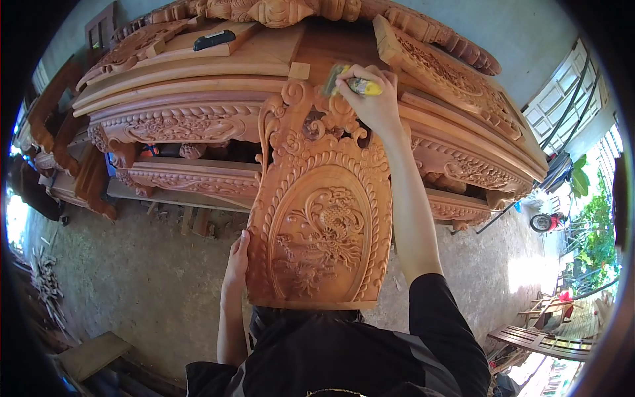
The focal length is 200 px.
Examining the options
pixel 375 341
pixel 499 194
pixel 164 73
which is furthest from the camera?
pixel 499 194

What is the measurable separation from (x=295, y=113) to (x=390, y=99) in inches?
8.05

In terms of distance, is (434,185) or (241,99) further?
(434,185)

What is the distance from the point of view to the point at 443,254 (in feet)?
6.06

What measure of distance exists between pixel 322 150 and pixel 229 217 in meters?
1.43

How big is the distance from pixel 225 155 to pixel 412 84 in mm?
869

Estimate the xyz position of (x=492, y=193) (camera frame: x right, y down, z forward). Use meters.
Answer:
(1.071, -0.061, 0.906)

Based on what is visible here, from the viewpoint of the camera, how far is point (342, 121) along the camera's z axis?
0.42 meters

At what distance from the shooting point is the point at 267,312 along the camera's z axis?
0.48 meters

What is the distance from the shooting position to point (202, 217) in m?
1.39

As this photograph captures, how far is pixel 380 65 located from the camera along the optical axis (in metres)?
0.53

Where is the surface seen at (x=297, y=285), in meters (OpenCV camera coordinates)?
(-0.056, 0.216, 0.498)

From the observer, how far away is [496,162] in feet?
1.95

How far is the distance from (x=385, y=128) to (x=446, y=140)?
404 mm

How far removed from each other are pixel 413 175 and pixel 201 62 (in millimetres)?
550

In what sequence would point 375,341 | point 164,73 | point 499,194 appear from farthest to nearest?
point 499,194
point 164,73
point 375,341

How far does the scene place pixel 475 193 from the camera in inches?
47.35

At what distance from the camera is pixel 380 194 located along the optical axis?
1.579ft

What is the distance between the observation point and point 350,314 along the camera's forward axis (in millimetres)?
511

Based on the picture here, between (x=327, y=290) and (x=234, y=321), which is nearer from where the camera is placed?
(x=234, y=321)

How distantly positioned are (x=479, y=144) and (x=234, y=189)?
3.423 feet

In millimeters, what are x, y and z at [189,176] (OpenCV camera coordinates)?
(-612, -129, 818)

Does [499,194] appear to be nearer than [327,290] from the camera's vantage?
No
